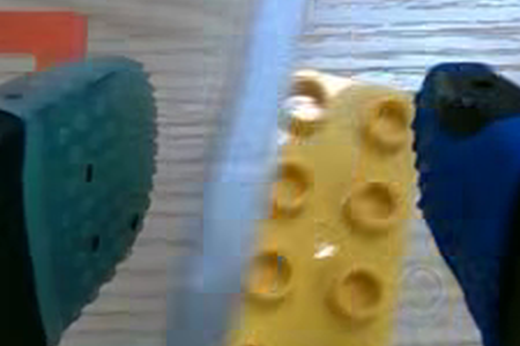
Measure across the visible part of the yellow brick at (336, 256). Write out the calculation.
True span ≈ 2.7 cm
Edges: (260, 242), (400, 269)
Span in the image = √((400 − 260)² + (269 − 242)²) = 143 px
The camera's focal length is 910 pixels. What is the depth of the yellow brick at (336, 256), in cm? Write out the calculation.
Depth = focal length × true span ÷ span in the image = 910 × 2.7 ÷ 143 = 17.2 cm
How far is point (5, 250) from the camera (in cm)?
8.7
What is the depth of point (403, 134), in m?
0.179
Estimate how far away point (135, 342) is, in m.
0.183
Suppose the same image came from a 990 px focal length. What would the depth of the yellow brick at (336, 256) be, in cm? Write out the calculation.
Depth = focal length × true span ÷ span in the image = 990 × 2.7 ÷ 143 = 18.7 cm
